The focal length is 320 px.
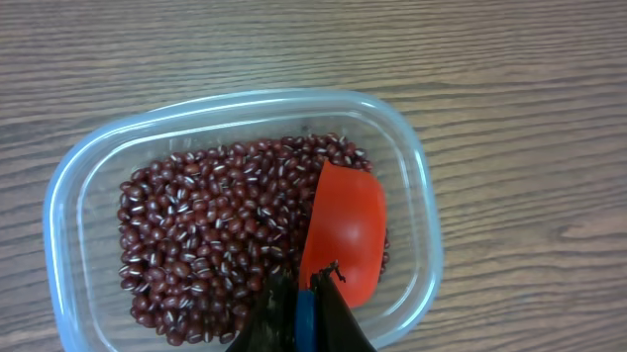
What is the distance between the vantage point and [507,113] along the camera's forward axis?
0.237 metres

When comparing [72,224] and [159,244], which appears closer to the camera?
[72,224]

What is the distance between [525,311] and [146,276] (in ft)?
0.816

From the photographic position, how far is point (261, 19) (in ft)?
0.690

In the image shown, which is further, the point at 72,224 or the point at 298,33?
the point at 298,33

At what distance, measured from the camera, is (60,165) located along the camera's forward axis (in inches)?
4.66

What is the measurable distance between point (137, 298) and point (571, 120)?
0.310m

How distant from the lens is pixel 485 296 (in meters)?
0.226

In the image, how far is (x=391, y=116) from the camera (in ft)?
0.466

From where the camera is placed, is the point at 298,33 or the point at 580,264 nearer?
the point at 298,33

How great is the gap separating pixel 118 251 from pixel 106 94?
0.340 ft

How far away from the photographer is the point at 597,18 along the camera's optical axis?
0.837ft

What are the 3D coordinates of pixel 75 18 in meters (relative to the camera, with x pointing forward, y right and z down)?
(0.192, -0.144, -0.096)

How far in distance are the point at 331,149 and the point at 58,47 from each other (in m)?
0.175

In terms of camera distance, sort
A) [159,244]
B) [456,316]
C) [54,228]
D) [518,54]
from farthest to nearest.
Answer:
[518,54] > [456,316] > [159,244] > [54,228]

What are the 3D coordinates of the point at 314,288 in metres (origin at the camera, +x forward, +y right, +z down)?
(0.085, 0.000, 0.030)

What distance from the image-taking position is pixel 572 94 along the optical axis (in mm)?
247

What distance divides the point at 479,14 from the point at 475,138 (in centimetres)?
9.4

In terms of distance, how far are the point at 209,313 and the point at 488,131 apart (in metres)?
0.218

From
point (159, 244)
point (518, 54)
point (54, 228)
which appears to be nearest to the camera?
point (54, 228)

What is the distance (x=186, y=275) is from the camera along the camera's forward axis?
0.467ft

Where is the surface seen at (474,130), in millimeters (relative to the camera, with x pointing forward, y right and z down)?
(232, 116, -33)

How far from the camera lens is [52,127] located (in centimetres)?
18.7
